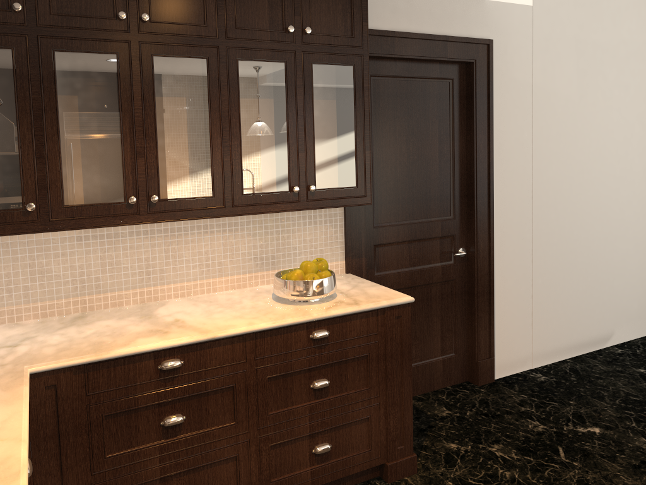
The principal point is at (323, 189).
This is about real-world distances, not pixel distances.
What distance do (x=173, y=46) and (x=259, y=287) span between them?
4.32 ft

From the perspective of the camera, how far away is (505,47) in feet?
12.4

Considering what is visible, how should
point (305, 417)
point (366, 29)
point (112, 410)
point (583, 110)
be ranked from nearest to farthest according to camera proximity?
point (112, 410), point (305, 417), point (366, 29), point (583, 110)

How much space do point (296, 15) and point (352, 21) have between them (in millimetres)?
322

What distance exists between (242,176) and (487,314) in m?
2.12

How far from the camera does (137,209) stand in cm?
243

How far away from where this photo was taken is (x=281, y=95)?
271 cm

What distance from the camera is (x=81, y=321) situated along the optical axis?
8.17ft

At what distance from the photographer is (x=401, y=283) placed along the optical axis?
11.7 feet

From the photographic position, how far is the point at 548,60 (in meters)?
3.96

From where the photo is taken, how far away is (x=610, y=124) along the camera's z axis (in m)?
4.32

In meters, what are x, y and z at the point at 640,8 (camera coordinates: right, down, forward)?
(2.51, -1.43, 4.40)

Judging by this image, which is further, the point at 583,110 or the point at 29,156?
the point at 583,110

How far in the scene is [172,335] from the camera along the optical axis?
2.27 m

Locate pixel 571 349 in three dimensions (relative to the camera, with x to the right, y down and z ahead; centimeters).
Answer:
(189, 122, 425)

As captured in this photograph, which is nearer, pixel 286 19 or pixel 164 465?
pixel 164 465

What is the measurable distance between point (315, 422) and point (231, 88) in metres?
1.58

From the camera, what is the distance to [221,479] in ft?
7.74

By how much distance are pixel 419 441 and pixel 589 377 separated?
1525mm

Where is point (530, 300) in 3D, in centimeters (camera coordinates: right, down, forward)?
(150, 80, 402)

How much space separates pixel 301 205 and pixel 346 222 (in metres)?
0.53

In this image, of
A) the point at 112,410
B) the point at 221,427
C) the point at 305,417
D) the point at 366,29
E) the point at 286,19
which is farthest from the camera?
the point at 366,29

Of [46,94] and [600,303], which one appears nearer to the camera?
[46,94]
